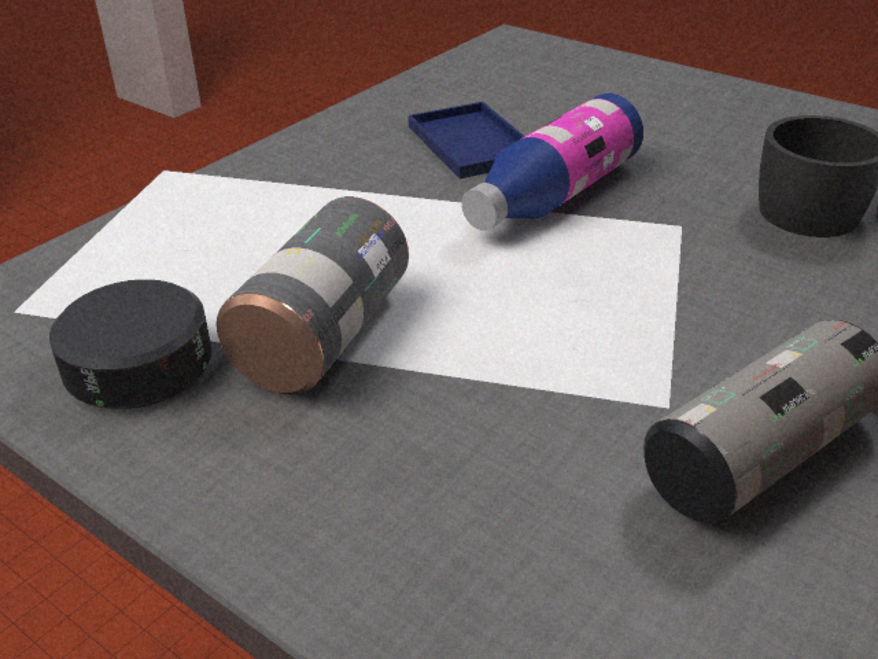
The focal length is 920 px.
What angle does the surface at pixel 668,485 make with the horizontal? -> 90 deg
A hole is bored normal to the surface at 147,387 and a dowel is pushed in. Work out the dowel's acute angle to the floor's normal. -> 90 deg
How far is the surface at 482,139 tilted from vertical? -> 90 deg
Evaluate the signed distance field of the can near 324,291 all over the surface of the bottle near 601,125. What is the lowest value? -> 2.9 in
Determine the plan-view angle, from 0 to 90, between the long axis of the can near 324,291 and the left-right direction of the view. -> 68 deg
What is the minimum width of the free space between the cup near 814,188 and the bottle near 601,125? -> 3.6 in
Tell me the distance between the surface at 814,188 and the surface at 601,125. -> 6.1 in
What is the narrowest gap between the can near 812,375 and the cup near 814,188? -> 6.3 in
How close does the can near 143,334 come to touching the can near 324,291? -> 0.5 in
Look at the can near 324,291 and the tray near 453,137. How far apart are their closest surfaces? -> 6.3 in
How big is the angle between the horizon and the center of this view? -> 36 deg
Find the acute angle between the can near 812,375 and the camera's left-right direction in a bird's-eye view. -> 38 deg
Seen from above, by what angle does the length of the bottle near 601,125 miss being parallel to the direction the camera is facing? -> 41 deg
